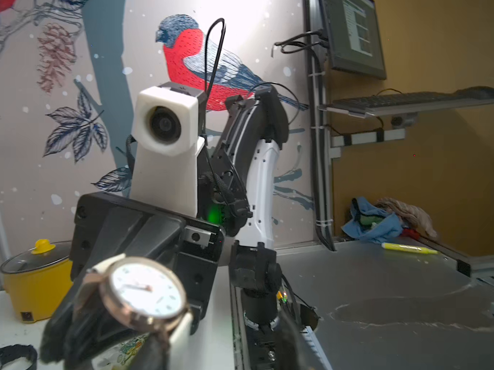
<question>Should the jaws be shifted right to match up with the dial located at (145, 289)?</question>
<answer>no</answer>
